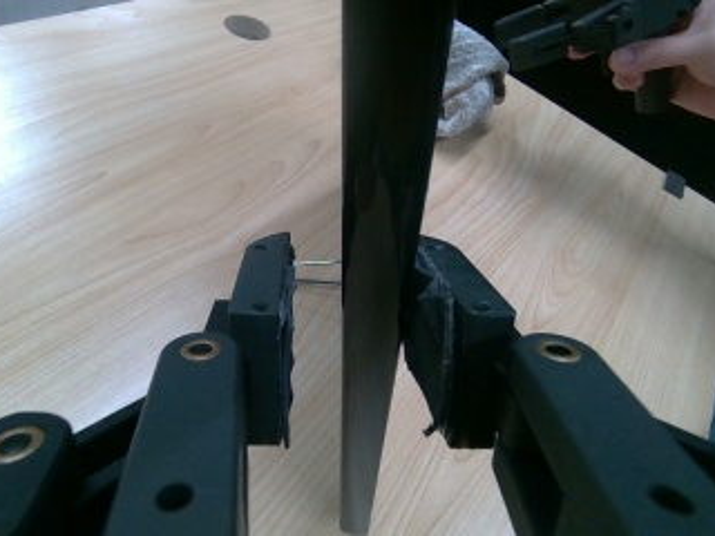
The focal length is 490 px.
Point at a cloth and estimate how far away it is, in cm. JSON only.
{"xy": [474, 90], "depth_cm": 44.6}
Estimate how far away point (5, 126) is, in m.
0.331
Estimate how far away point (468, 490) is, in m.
0.258
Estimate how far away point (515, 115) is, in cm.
53.1
